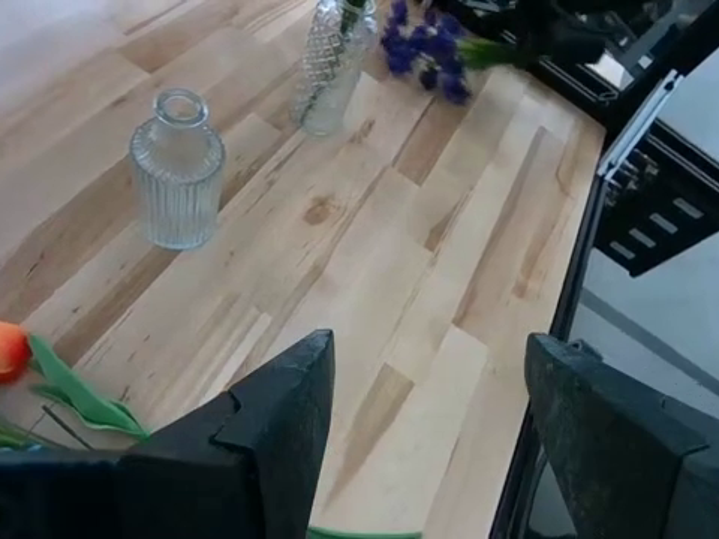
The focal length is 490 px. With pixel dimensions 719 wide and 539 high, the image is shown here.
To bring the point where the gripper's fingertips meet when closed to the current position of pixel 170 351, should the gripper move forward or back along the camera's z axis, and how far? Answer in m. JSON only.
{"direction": "forward", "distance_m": 0.244}

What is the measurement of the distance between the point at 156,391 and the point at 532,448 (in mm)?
302

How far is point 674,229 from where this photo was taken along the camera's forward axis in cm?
70.4

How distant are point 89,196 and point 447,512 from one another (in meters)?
0.36

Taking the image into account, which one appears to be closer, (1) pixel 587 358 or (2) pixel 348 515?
(1) pixel 587 358

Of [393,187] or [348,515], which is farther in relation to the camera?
[393,187]

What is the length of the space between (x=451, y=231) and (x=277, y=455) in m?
0.43

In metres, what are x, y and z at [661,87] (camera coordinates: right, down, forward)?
(0.376, -0.227, 0.575)

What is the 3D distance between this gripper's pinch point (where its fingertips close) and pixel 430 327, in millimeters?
324

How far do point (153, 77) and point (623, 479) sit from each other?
49.5cm

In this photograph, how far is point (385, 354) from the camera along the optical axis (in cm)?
40.2

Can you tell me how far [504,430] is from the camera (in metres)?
0.40

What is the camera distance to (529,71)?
0.66m

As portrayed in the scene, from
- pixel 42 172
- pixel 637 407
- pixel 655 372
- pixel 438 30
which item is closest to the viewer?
pixel 637 407

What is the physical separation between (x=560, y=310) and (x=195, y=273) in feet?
1.15

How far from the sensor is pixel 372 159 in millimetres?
495

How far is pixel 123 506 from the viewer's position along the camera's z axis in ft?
0.13

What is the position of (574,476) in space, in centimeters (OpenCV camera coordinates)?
(3.7, 3.6, 8.0)

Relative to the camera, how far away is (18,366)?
0.30 metres

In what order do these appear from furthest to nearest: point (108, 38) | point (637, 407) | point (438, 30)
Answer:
point (438, 30) → point (108, 38) → point (637, 407)

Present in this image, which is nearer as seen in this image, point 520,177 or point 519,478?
point 519,478

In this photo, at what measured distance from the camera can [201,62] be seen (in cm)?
48.1

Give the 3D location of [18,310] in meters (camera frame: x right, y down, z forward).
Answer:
(-0.225, 0.027, 0.335)

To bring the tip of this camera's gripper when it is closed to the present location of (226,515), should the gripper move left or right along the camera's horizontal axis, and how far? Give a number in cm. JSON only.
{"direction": "left", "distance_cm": 3.3}

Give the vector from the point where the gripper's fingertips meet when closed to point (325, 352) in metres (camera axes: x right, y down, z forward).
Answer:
(-0.024, -0.003, -0.011)

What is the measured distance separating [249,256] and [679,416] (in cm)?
36.7

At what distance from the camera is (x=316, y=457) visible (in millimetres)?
92
